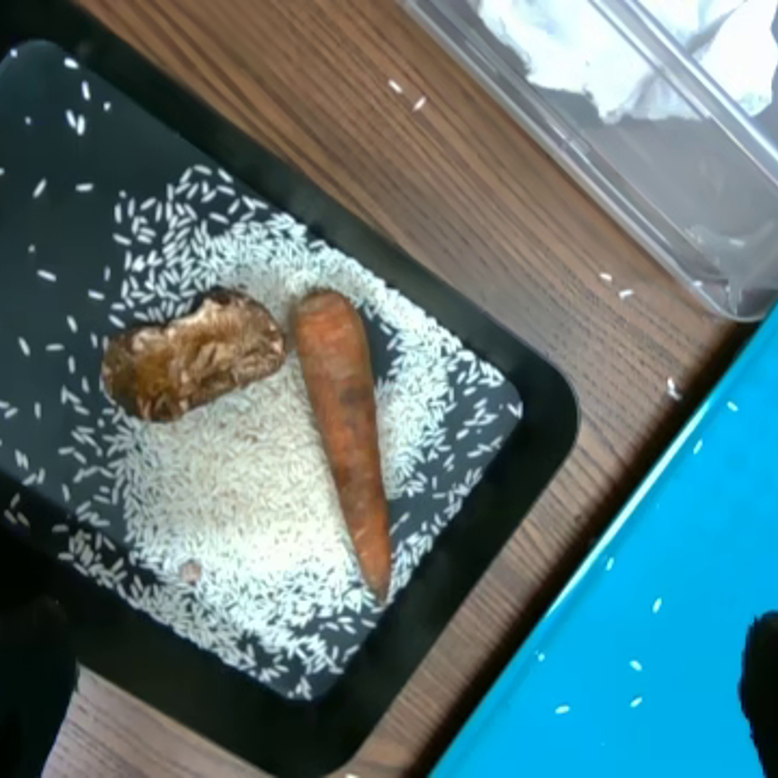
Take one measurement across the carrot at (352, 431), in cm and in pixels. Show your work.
Physical size: about 11.8 cm
Edges: (320, 293), (388, 583)
Apparent size = sqrt((388 - 320)^2 + (583 - 293)^2) = 298 px
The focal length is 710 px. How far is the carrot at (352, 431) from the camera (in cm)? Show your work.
Distance from the camera = focal length * physical size / apparent size = 710 * 11.8 / 298 = 28.1 cm
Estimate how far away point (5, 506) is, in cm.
27.4
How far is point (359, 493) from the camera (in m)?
0.272
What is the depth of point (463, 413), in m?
0.298
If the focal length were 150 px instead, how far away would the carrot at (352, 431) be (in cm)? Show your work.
Distance from the camera = focal length * physical size / apparent size = 150 * 11.8 / 298 = 5.9 cm
